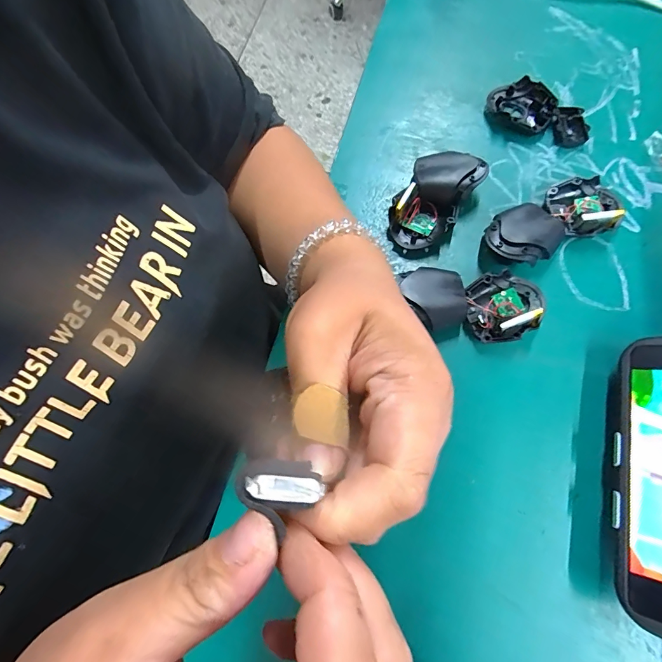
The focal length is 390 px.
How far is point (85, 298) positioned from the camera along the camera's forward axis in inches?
6.25

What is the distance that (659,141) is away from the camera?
35.3 centimetres

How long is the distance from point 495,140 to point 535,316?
19.1cm

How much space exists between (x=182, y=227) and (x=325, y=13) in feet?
5.791

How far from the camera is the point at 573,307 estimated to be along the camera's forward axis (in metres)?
0.311

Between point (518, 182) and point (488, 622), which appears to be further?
point (518, 182)

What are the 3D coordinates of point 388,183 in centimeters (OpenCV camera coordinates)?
(5.3, -13.5, 35.7)

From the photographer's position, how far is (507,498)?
266 millimetres

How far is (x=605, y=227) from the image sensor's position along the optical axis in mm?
312

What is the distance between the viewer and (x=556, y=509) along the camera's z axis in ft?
0.860

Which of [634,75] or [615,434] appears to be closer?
[615,434]

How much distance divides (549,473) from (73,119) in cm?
33.3

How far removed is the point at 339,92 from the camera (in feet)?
4.726

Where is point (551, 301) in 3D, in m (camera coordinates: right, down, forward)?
(0.177, -0.024, 0.312)

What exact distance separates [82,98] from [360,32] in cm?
175.0

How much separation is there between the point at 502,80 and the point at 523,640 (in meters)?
0.466

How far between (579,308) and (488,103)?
0.219 metres

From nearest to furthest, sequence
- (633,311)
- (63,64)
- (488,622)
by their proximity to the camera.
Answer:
(63,64) → (488,622) → (633,311)

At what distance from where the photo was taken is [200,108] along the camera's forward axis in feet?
0.699

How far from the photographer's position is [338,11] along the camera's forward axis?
149.3 cm

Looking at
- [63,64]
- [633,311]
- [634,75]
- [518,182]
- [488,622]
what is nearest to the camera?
[63,64]

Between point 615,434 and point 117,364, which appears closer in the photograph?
point 117,364

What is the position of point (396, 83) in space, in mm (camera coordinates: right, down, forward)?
(68, -254, 400)
